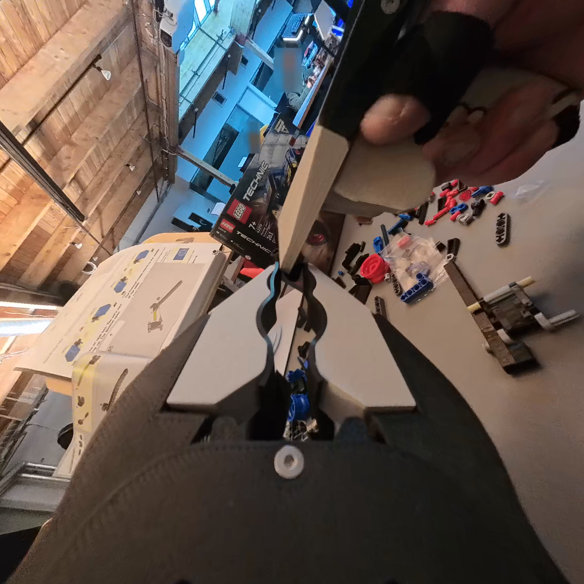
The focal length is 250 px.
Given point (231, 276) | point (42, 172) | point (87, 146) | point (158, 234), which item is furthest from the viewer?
point (87, 146)

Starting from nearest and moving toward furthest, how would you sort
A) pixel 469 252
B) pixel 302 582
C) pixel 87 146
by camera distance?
pixel 302 582
pixel 469 252
pixel 87 146

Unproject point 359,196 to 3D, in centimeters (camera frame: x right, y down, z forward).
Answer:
(3.0, -4.3, 11.0)

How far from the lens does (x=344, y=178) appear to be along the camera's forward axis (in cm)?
10.8

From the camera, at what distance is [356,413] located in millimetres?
63

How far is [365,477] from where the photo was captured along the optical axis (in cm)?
4.7

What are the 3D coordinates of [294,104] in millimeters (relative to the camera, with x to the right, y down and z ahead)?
(31, -2534, 3311)

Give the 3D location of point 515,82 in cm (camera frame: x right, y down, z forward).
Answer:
(9.9, -9.3, 10.9)

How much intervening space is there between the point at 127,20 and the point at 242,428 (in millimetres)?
5907

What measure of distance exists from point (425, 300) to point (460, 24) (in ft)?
0.621

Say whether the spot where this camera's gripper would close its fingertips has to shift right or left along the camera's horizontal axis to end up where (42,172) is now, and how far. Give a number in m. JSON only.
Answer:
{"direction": "left", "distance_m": 3.044}

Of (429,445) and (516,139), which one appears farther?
(516,139)

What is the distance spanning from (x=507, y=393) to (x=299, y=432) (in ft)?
0.697

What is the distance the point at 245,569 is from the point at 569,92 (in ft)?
0.652

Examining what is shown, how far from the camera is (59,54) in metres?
2.825

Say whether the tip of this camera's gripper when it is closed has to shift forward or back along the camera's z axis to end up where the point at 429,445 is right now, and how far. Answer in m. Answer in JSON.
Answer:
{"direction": "back", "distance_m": 0.096}

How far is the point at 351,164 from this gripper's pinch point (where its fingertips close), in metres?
0.066

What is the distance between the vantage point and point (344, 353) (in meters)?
0.078

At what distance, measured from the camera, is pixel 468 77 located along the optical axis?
0.088m

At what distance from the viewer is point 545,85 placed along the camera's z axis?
10.6cm

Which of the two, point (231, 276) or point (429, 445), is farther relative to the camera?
point (231, 276)

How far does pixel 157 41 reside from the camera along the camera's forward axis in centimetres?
397.6

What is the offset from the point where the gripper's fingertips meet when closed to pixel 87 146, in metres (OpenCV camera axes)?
(-3.239, -2.297, 3.734)

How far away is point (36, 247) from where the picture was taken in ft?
14.112

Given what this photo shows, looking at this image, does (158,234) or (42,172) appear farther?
(42,172)

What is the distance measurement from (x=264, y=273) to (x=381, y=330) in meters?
0.061

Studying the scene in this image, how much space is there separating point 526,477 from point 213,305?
1.452m
